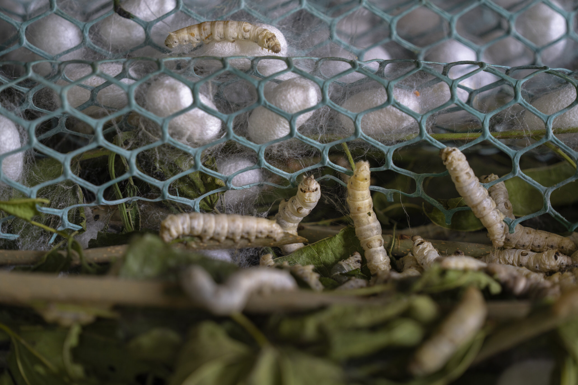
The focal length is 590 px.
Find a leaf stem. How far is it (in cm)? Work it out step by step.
Position in the image: (250, 328)
Opposite edges: (233, 313), (268, 344)
Apparent size = sqrt((268 - 233)^2 + (344 - 313)^2) = 47 px
Real size ≈ 1.8 cm
Distance = focal length * real size / apparent size = 590 * 1.8 / 47 = 22.6 cm
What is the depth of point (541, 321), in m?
0.217
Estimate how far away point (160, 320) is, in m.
0.232
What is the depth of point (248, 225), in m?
0.306
